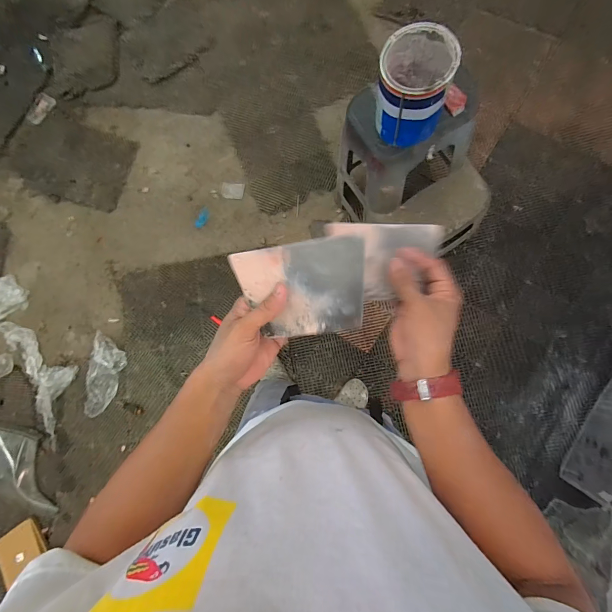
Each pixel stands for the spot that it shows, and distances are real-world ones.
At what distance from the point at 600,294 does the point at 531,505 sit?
144.0 cm

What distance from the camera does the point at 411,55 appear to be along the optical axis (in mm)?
785

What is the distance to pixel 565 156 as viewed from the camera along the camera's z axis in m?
1.324

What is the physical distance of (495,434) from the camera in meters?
1.310

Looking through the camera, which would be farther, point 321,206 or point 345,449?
point 321,206

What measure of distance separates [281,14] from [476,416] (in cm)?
207.7

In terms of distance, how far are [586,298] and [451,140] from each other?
0.926 metres

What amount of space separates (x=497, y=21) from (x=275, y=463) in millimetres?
1846

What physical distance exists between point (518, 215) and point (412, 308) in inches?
51.73

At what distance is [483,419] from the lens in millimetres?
1326

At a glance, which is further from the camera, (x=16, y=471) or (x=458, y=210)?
(x=16, y=471)

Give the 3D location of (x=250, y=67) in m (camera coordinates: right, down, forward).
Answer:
(-0.276, -1.179, 1.638)

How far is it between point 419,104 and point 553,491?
4.577ft

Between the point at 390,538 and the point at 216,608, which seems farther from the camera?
the point at 390,538

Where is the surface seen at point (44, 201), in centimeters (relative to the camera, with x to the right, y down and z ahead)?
(-133.6, -53.1, 168.7)

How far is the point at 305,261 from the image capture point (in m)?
0.347

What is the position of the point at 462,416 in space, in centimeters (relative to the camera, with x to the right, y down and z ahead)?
(16.6, 11.7, 34.9)

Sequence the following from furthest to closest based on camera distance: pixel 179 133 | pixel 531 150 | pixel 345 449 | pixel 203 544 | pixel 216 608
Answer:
pixel 179 133 → pixel 531 150 → pixel 345 449 → pixel 203 544 → pixel 216 608

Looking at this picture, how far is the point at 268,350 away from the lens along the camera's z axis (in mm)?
401

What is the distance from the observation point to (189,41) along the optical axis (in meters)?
1.689

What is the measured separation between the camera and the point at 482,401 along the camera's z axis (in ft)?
4.413

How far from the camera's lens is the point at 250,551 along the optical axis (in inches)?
8.79

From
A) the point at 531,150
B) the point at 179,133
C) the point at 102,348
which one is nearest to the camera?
the point at 531,150
